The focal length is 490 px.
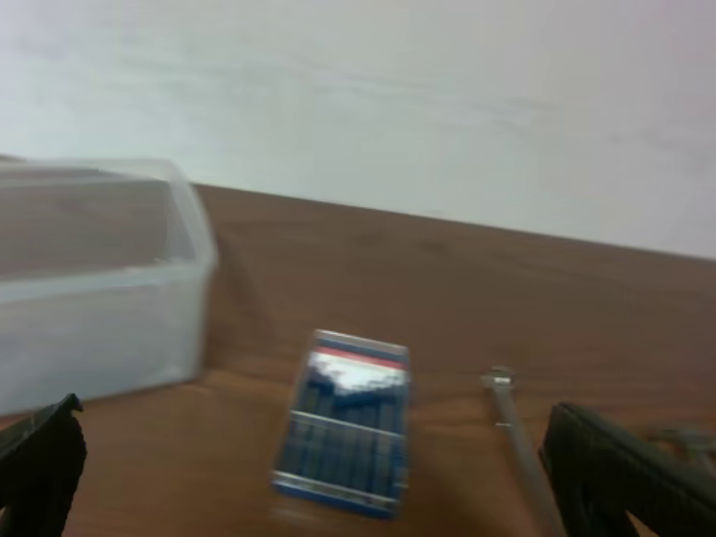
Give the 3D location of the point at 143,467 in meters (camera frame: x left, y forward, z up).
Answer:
(0.121, 0.262, -0.113)

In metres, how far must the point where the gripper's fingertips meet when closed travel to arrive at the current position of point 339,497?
0.194

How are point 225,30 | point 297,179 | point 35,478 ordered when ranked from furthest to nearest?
point 297,179
point 225,30
point 35,478

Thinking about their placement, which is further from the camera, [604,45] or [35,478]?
[604,45]

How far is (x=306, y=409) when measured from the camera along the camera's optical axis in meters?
0.316

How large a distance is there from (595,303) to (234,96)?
1.446 feet

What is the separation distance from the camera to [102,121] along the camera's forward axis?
55.5cm

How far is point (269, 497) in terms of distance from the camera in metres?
0.262

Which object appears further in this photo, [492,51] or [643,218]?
[643,218]

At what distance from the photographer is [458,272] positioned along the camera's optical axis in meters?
0.517

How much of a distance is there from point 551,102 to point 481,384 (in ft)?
1.084

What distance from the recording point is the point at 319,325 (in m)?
0.401

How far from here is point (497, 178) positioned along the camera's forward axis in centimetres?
57.8

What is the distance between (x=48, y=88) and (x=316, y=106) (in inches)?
12.74

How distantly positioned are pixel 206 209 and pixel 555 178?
15.95 inches

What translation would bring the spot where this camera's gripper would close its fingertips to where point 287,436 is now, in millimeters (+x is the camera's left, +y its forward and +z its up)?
(34, 201, -69)

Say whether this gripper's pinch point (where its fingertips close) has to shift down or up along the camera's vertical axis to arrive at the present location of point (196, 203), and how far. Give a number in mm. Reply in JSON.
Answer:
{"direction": "up", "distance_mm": 81}

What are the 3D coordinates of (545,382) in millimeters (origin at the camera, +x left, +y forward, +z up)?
(-142, 388, -88)

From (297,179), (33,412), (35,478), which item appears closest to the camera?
(35,478)

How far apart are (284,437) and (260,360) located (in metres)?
0.073

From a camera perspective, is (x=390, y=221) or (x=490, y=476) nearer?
(x=490, y=476)

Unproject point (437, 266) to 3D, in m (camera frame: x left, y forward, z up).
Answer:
(-0.082, 0.523, 0.002)

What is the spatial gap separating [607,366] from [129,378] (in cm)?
37.1

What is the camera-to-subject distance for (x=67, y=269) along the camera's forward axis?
379 millimetres

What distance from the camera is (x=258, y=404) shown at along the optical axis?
12.45 inches

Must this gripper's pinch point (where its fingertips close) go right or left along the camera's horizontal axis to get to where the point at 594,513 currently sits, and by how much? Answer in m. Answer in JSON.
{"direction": "right", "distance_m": 0.050}

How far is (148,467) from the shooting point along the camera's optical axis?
0.262 meters
